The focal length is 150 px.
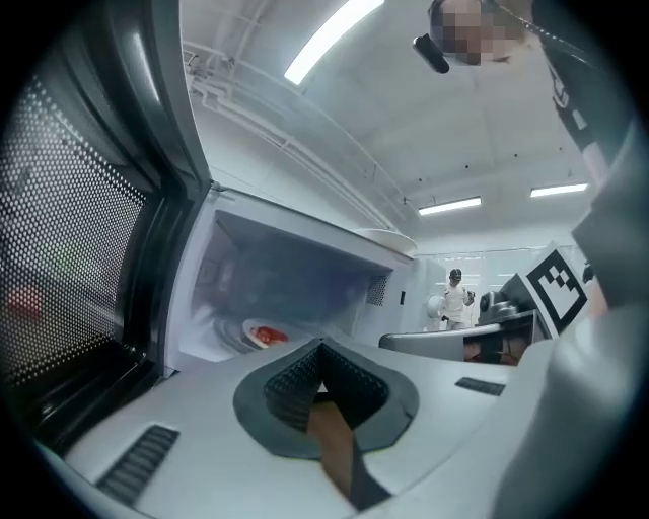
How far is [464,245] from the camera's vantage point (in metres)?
2.849

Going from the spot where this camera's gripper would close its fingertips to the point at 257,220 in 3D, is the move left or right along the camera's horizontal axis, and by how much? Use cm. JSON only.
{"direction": "left", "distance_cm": 8.9}

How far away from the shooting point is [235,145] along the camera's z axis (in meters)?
1.769

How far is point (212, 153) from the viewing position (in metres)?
1.582

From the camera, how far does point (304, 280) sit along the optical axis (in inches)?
17.78

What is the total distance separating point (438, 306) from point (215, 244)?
37.6 centimetres

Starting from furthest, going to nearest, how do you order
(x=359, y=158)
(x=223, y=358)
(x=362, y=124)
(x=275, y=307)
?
(x=359, y=158) > (x=362, y=124) > (x=275, y=307) > (x=223, y=358)

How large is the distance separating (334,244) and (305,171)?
281.0 centimetres

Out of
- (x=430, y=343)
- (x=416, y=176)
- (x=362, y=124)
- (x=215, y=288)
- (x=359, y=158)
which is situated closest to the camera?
(x=430, y=343)

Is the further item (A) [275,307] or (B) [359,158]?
(B) [359,158]

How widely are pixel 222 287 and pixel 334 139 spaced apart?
2.851m

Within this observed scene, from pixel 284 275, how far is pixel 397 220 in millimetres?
4031

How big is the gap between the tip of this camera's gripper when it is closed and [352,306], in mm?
222

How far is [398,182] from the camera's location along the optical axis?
3.169 metres

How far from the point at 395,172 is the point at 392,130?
1.006 metres

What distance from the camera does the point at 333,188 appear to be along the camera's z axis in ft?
8.307

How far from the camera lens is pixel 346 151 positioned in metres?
2.417

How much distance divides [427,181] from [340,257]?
391.7 centimetres

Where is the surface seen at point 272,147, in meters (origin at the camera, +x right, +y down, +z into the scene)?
(-0.859, -1.847, 2.122)

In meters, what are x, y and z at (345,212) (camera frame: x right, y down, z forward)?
(0.431, -0.981, 3.090)

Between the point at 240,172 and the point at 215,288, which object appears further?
the point at 240,172

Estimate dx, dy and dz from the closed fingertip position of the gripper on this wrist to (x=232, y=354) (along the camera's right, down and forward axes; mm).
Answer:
(-126, 69, 52)

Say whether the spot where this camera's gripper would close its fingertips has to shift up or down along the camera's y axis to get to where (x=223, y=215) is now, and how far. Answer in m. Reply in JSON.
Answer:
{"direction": "up", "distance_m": 0.108}

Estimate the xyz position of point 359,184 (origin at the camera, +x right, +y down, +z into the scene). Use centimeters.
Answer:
(71.4, -152.6, 291.3)

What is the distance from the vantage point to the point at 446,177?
8.374 ft

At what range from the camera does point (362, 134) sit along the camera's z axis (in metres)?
2.270
